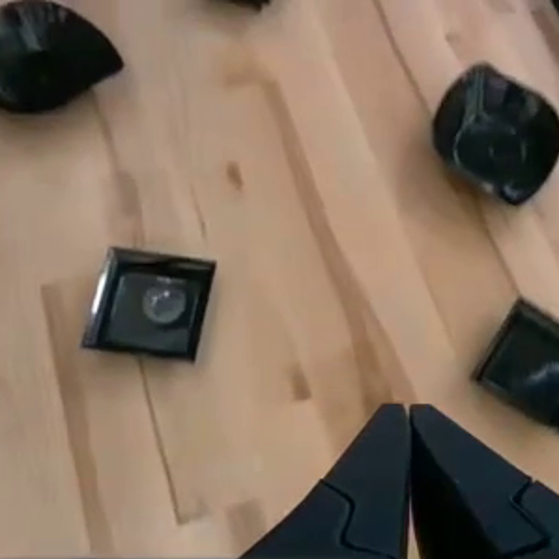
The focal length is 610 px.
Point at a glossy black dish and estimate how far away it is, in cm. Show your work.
Pixel: (498, 124)
Opposite edges: (441, 100), (552, 166)
Size in the image = √((552 - 441)² + (166 - 100)²) = 129 px
Actual size ≈ 8.4 cm
Depth = focal length × actual size / size in the image = 610 × 8.4 / 129 = 39.7 cm
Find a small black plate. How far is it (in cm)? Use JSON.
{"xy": [543, 361], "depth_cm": 35.7}
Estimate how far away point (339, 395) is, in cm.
34.7
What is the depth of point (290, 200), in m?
0.39
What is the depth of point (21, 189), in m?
0.37
